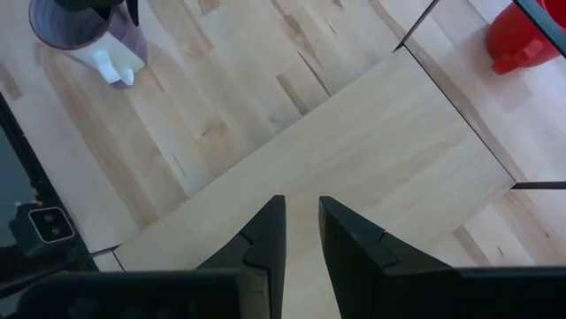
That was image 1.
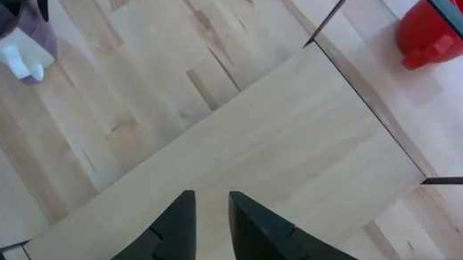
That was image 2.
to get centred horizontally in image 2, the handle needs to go left.
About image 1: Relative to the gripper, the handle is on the right.
